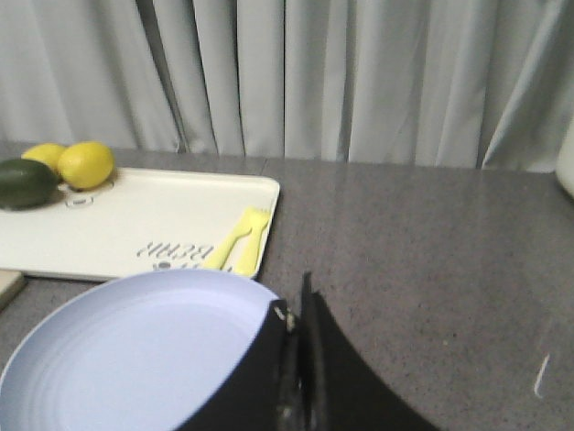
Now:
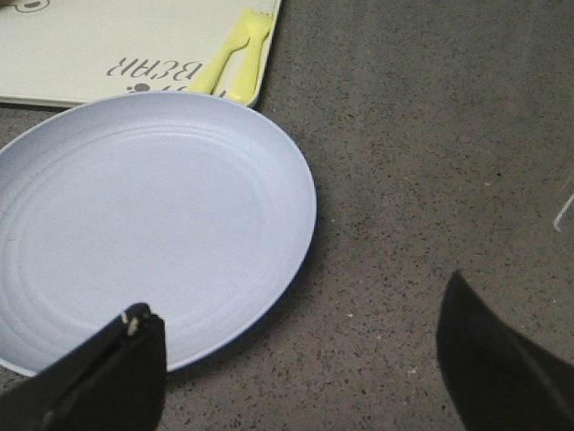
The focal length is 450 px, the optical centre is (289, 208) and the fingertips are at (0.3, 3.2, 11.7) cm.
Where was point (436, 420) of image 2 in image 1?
out of view
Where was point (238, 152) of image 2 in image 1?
[241, 315]
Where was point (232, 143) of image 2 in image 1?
[236, 308]
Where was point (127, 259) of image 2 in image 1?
[145, 403]
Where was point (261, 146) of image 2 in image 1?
[260, 309]
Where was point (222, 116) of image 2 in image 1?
[228, 287]
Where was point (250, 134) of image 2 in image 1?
[251, 300]
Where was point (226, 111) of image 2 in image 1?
[232, 283]
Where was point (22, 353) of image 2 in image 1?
out of view
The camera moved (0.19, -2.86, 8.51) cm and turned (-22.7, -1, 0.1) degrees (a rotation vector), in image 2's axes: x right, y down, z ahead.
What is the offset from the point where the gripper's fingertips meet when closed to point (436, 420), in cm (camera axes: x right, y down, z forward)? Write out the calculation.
Same point in image 1: out of view, so can't triangulate
Estimated depth: about 23.4 cm
Right of the camera = (x - centre x) * depth / focal length = (436 - 289) * 23.4 / 450 = 7.6 cm
Down from the camera = (y - centre y) * depth / focal length = (420 - 208) * 23.4 / 450 = 11.0 cm
From the fingertips = (right, down, depth) - fingertips = (7.6, 11.0, 23.4) - (0.3, 3.2, 11.7) = (7.3, 7.8, 11.7) cm
Between the fingers? no
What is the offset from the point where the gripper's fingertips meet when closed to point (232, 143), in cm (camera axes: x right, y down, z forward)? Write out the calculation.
Same point in image 1: (236, 308)
Lens distortion: small, but the point shifts too little to triangulate reliably
Estimated depth: about 34.6 cm
Right of the camera = (x - centre x) * depth / focal length = (232 - 289) * 34.6 / 450 = -4.4 cm
Down from the camera = (y - centre y) * depth / focal length = (143 - 208) * 34.6 / 450 = -5.0 cm
From the fingertips = (right, down, depth) - fingertips = (-4.4, -5.0, 34.6) - (0.3, 3.2, 11.7) = (-4.7, -8.2, 22.9) cm
Between the fingers? no
